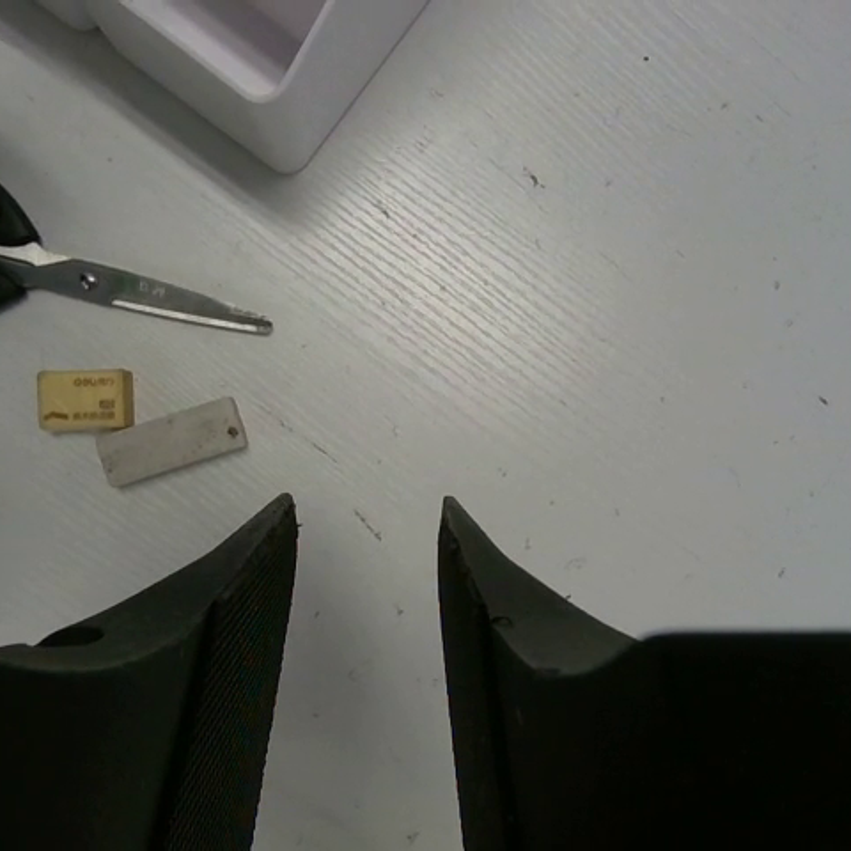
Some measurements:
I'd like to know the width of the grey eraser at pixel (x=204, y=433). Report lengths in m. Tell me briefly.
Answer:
Side to side, the width of the grey eraser at pixel (x=204, y=433) is about 0.020 metres.
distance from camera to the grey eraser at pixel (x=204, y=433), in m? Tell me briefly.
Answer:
The grey eraser at pixel (x=204, y=433) has a depth from the camera of 0.264 metres.
